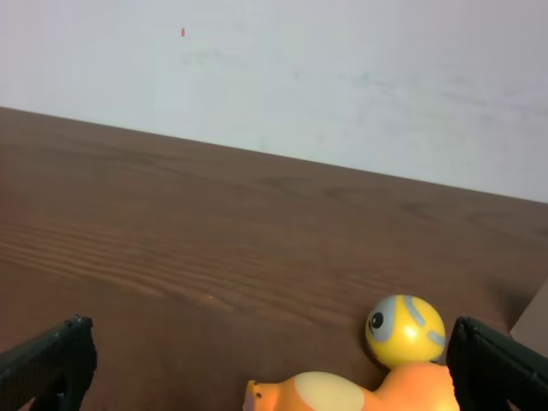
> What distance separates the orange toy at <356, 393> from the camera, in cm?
Approximately 20.2 centimetres.
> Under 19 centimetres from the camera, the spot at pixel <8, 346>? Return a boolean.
False
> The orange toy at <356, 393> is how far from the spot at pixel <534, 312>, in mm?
Approximately 195 millimetres.
